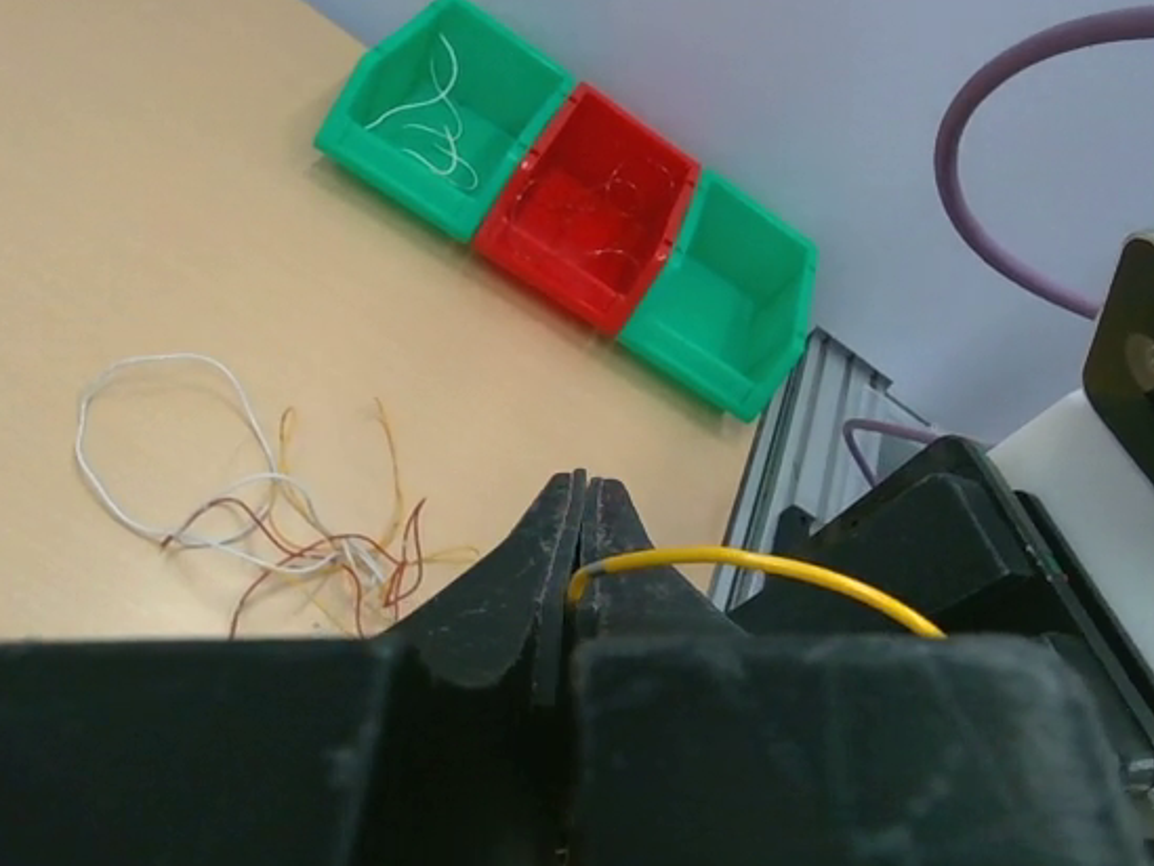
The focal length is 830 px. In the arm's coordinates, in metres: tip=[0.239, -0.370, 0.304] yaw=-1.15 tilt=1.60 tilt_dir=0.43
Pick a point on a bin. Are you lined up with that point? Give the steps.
Bin: at (541, 274)
Spot straight below the gripper: (275, 835)
Gap right in the image ≈ 0.081 m
Gap up in the image ≈ 0.354 m
Image right, in the arm's axes = (cos(yaw), sin(yaw)) = (cos(-1.15), sin(-1.15)) = (0.408, -0.913)
Image up, in the arm's axes = (-sin(yaw), cos(yaw)) = (0.913, 0.408)
Move = gap right · image right + gap up · image up = 0.081 · (0.408, -0.913) + 0.354 · (0.913, 0.408) = (0.356, 0.070) m
Target = tip + move = (0.239, -0.370) + (0.356, 0.070) = (0.595, -0.300) m
Distance to move = √(0.356² + 0.070²) = 0.363 m
Lined up (within 0.02 m)? 0.363 ≥ 0.02, so no
